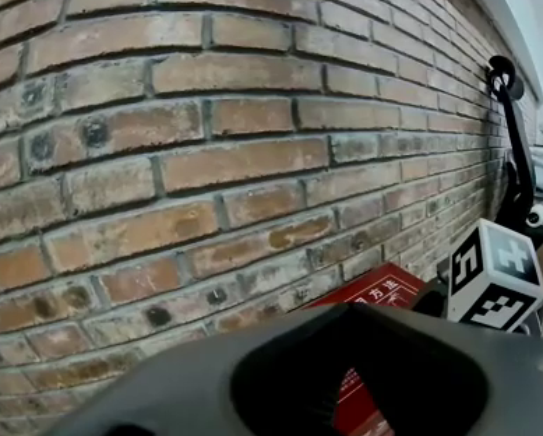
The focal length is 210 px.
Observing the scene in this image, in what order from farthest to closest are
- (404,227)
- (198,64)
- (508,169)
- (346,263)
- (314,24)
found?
(508,169) → (404,227) → (346,263) → (314,24) → (198,64)

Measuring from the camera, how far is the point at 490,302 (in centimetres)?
9.9

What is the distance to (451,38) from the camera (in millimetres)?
348

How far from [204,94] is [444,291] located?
381 millimetres

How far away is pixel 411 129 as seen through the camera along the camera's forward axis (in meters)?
0.371

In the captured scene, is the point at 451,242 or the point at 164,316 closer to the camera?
the point at 164,316

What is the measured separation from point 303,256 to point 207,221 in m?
0.161

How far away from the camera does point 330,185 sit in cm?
33.7

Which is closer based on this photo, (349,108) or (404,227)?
(349,108)

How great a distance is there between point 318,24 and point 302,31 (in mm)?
37

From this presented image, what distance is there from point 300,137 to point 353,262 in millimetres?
261

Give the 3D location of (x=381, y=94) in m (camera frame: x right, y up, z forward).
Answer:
(0.198, 0.242, 0.326)

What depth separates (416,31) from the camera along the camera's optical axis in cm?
31.0

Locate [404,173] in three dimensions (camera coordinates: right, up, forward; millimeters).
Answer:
(288, 98, 394)

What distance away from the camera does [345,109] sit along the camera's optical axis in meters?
0.311

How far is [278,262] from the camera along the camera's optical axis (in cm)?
33.8

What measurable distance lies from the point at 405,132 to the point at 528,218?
0.761 m

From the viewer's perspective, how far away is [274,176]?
0.303m

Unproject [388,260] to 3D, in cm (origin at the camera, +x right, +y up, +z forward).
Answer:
(26.9, -10.7, 43.9)

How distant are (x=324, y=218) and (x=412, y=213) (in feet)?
0.871

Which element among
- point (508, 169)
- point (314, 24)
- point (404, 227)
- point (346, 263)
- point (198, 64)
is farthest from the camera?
point (508, 169)

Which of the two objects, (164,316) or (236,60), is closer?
(236,60)

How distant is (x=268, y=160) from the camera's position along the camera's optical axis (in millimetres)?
295
